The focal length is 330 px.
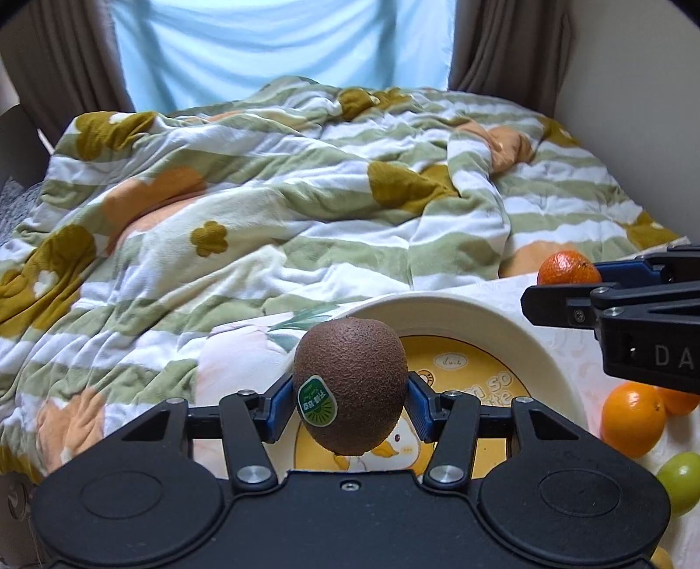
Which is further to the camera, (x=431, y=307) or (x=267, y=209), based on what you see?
(x=267, y=209)

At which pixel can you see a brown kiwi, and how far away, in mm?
(350, 385), 115 mm

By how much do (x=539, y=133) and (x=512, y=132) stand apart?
0.515ft

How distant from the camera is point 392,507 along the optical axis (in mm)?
53

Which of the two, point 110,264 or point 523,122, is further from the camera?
point 523,122

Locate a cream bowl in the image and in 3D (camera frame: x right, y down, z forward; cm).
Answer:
[472, 306], at (7.9, 0.0, 20.1)

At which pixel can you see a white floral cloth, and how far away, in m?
(236, 359), 0.219 m

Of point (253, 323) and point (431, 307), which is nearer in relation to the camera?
point (431, 307)

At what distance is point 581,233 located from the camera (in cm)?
49.9

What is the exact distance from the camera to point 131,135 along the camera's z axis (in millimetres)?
562

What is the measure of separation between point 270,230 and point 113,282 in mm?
334

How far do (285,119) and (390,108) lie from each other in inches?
11.65

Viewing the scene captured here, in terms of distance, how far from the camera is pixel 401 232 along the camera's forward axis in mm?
538

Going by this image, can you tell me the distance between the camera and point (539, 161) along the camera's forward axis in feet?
2.26

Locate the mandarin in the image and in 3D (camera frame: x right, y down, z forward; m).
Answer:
(566, 268), at (0.094, -0.016, 0.118)

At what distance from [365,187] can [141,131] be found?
0.56m

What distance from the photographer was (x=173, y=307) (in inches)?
18.51

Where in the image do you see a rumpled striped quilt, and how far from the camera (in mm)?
(306, 197), 545 mm

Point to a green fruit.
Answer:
(678,481)

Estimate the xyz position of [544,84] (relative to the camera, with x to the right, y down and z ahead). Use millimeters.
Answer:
(775, -887, 904)

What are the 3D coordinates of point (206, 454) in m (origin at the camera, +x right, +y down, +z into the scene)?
(-0.091, 0.093, 0.176)

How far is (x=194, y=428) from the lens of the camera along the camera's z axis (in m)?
0.09

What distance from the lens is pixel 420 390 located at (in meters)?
0.12
